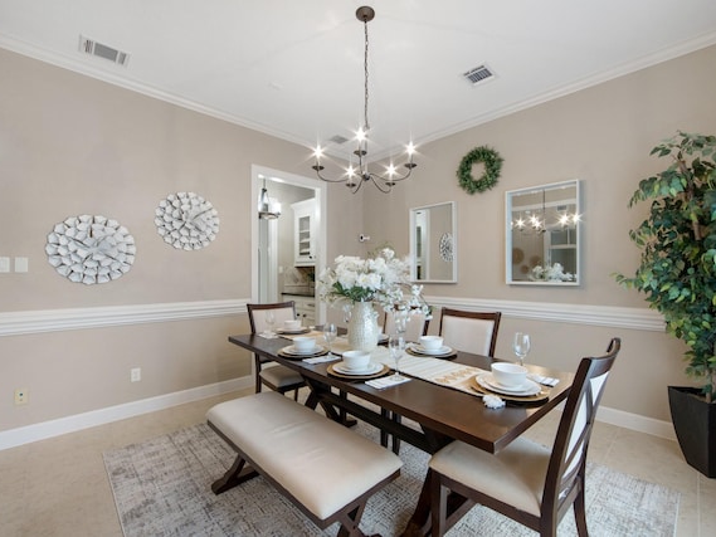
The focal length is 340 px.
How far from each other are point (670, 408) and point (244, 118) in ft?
14.8

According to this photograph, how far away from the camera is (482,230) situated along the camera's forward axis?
11.7ft

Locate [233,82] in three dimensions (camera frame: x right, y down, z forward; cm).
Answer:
(-109, -164, 300)

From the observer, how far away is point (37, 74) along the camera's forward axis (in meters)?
2.60

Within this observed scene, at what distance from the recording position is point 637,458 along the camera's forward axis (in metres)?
2.28

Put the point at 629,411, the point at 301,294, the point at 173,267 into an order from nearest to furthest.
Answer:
the point at 629,411
the point at 173,267
the point at 301,294

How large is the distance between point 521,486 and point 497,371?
425mm

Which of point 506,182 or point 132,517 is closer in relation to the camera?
point 132,517

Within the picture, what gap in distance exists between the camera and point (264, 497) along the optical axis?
75.1 inches

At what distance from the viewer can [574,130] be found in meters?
2.97

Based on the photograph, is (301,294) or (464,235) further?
(301,294)

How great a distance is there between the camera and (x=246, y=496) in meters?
1.92

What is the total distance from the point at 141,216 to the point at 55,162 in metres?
0.67

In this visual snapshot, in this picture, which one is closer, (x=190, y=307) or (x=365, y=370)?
(x=365, y=370)

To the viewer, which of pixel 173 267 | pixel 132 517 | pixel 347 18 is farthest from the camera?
pixel 173 267

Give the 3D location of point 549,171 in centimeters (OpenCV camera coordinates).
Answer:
(179, -90, 311)

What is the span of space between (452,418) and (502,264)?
8.30 feet

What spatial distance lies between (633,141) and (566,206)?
2.17 ft

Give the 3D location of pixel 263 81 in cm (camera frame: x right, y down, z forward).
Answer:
(-82, -164, 297)

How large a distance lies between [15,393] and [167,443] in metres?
1.17

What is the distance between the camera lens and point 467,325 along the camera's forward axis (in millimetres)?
2467

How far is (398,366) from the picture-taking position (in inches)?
69.2

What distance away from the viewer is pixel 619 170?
8.91ft
